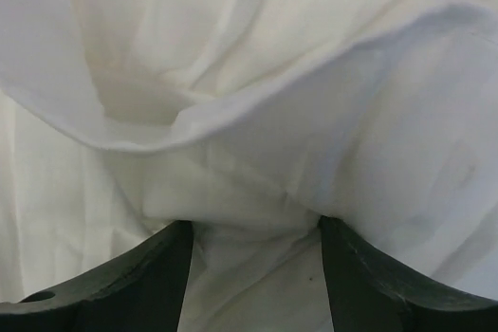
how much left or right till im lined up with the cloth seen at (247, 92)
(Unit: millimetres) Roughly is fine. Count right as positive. -2
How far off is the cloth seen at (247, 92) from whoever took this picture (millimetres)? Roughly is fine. 122
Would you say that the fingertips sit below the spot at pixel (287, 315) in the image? no
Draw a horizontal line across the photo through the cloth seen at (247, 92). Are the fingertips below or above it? below
